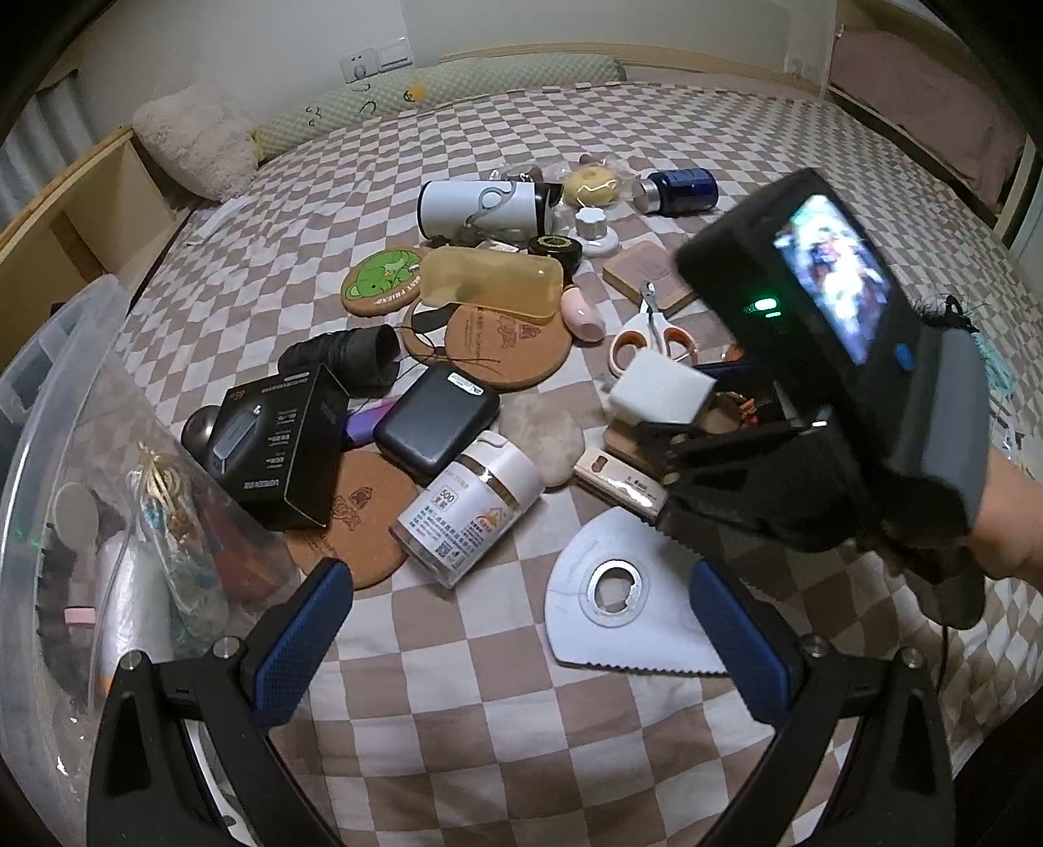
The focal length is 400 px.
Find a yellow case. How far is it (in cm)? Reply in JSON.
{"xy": [489, 284], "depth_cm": 29.6}
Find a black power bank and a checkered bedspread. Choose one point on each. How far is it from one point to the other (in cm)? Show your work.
Black power bank: pixel (434, 420), depth ~ 25.3 cm
Checkered bedspread: pixel (455, 717), depth ~ 17.8 cm
Difference across the image ~ 16.3 cm
Depth difference = 25.3 - 17.8 = 7.5 cm
Distance = sqrt(difference across the image**2 + depth difference**2) = sqrt(16.3**2 + 7.5**2) = 17.9 cm
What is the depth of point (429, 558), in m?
0.19
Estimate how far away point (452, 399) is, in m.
0.26
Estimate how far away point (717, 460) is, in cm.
15.4
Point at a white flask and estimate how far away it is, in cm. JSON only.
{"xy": [482, 206], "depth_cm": 31.1}
